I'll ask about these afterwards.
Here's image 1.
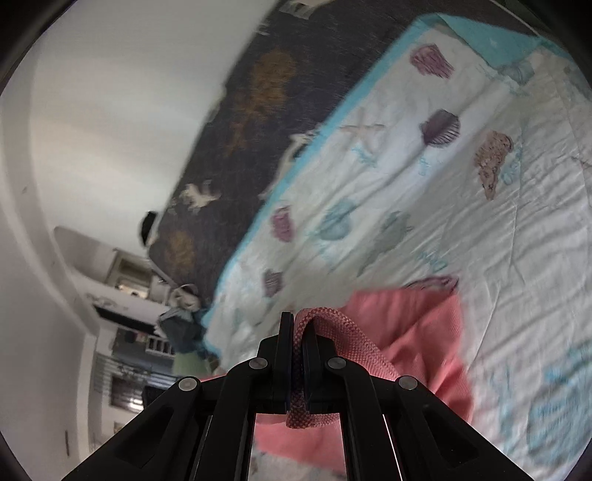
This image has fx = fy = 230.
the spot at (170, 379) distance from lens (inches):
129.1
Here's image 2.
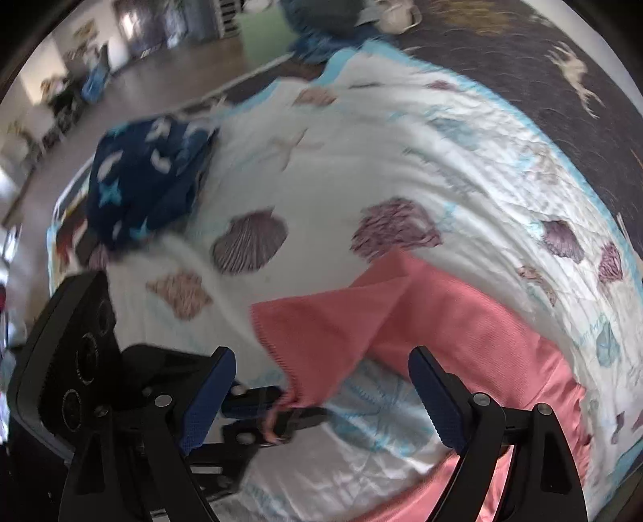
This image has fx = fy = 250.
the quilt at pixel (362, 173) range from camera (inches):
12.7
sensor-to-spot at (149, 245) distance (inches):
13.3
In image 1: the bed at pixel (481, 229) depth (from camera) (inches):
7.5
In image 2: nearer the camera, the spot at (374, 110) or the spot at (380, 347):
spot at (380, 347)
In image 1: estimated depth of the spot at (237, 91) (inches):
24.8
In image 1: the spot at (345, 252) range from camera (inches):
17.5
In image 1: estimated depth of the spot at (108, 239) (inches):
51.7
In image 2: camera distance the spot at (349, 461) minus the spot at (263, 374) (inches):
-2.6
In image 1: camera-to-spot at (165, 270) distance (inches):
48.9
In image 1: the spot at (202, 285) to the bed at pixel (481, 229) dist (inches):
44.8
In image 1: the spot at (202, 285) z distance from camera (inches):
42.8
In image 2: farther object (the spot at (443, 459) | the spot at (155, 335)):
spot at (155, 335)
